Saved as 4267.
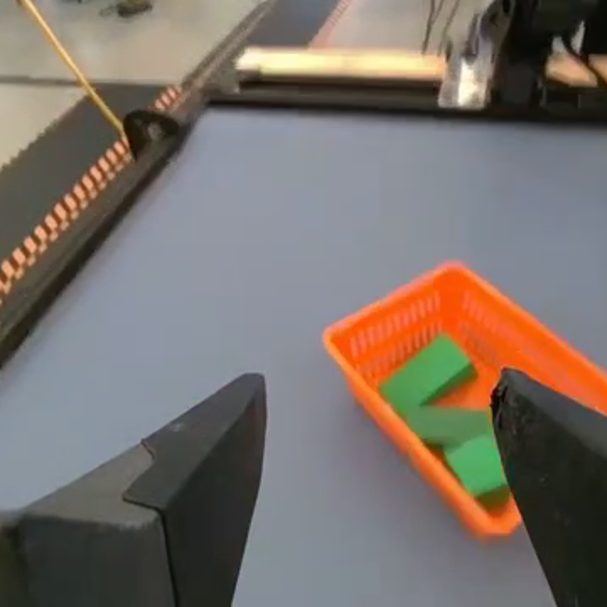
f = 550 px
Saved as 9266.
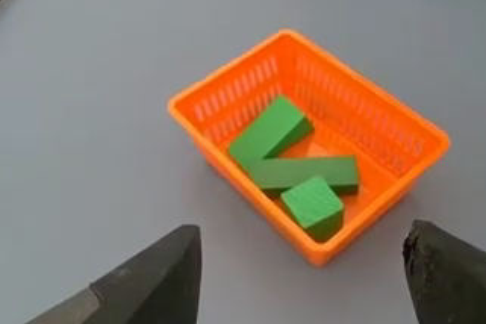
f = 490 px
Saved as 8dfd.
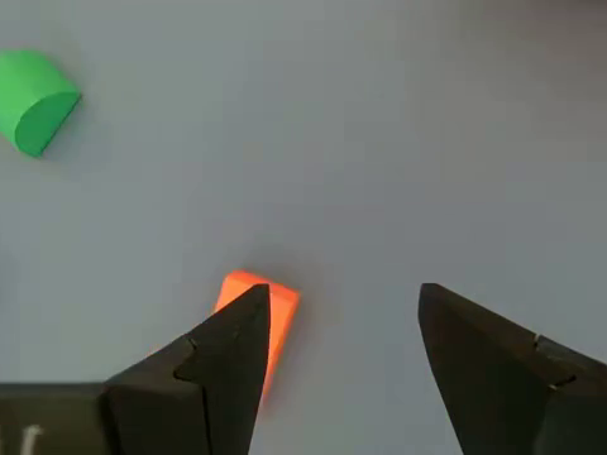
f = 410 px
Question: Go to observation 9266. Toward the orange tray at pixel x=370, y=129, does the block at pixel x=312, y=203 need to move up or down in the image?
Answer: up

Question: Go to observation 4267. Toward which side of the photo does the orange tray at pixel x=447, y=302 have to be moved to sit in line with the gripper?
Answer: left

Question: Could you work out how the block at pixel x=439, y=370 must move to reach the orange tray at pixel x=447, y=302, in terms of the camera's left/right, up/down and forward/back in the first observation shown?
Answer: right 0.4 inches; up 1.7 inches; forward 0.8 inches

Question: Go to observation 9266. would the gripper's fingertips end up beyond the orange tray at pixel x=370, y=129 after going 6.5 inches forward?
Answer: nope

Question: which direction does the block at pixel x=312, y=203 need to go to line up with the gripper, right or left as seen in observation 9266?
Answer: left

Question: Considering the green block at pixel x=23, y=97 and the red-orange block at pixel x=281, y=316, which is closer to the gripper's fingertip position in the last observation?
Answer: the red-orange block

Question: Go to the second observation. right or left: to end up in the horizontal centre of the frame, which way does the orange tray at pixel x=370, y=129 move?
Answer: left

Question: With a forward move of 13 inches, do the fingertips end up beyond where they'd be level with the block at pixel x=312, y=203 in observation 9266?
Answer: yep

